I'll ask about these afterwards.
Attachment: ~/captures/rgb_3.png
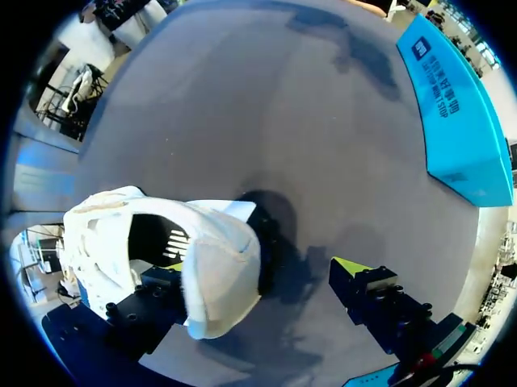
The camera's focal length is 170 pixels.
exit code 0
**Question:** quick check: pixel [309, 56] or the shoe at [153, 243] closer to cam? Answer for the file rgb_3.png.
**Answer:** The nearer one is the shoe at [153, 243].

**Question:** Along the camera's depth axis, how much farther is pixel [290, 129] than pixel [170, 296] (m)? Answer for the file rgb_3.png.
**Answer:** It's 0.114 m deeper.

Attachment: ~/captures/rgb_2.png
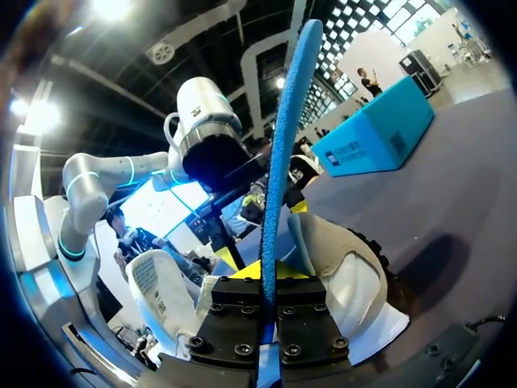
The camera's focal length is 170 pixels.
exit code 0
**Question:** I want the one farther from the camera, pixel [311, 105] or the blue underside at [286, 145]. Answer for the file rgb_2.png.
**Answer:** Pixel [311, 105] lies farther out.

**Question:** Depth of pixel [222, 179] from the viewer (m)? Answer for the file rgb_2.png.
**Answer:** Its depth is about 0.207 m.

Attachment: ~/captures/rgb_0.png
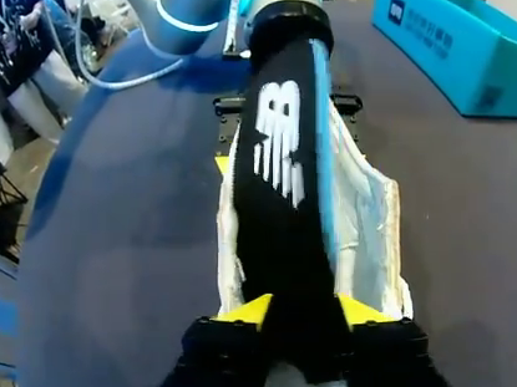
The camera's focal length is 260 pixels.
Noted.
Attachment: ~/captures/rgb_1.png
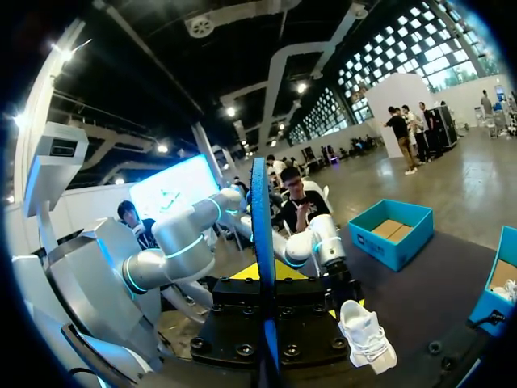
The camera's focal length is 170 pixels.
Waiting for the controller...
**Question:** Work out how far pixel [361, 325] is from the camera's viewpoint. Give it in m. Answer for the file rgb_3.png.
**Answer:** Around 0.162 m.

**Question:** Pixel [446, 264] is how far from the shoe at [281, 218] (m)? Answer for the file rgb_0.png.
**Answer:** That's roughly 0.169 m.

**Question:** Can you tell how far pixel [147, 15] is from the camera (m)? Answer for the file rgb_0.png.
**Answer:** It's 0.288 m away.

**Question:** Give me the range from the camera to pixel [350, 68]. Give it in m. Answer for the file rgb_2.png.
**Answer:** That's 4.138 m.

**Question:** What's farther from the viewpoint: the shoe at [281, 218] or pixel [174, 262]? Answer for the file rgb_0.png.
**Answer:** Pixel [174, 262] sits farther back.

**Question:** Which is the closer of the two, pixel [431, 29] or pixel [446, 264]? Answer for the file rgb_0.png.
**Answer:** Pixel [446, 264], it seems.

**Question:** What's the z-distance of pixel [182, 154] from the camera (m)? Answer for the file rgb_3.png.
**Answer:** The camera is 0.171 m from pixel [182, 154].

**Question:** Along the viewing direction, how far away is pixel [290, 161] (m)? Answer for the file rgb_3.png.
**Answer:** I'd say 0.172 m.

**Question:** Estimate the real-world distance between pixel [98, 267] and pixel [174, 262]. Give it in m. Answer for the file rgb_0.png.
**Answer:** 0.089 m

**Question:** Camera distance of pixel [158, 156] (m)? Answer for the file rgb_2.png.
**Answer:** Around 0.561 m.

